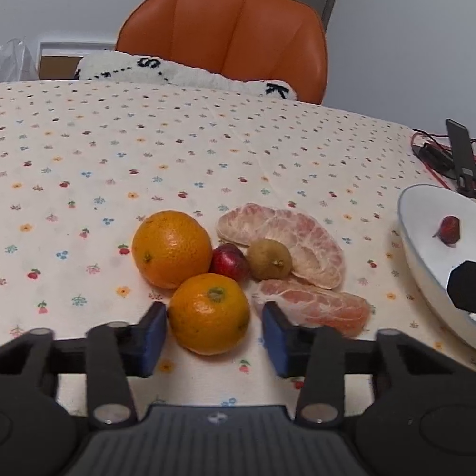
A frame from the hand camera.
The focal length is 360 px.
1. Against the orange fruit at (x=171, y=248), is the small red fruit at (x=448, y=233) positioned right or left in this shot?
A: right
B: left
A
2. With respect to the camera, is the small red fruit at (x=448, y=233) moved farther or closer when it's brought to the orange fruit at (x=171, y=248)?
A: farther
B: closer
B
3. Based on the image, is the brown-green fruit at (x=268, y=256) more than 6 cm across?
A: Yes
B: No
B
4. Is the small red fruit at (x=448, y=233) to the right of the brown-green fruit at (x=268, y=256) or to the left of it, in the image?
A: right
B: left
A
